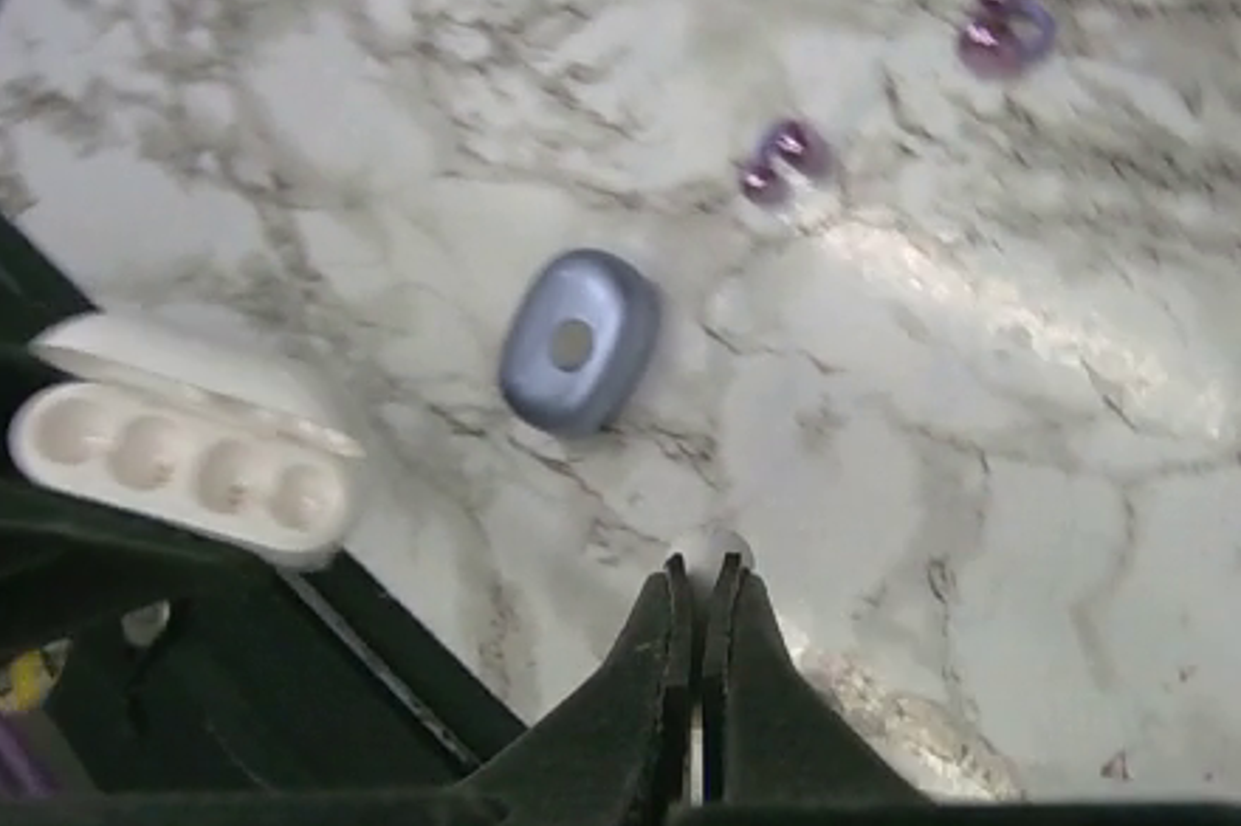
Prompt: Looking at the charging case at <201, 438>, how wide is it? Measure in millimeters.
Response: approximately 37 mm

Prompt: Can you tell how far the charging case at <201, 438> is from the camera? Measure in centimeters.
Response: approximately 22.9 cm

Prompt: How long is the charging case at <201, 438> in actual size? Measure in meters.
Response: approximately 0.063 m

